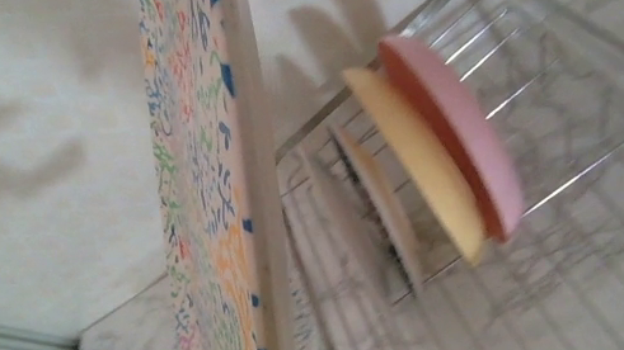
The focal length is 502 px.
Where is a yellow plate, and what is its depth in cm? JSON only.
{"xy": [414, 174], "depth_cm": 33.5}
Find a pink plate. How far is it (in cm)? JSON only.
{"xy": [459, 131], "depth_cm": 32.1}
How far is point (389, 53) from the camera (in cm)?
39.0
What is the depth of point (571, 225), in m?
0.430
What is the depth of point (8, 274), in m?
0.749
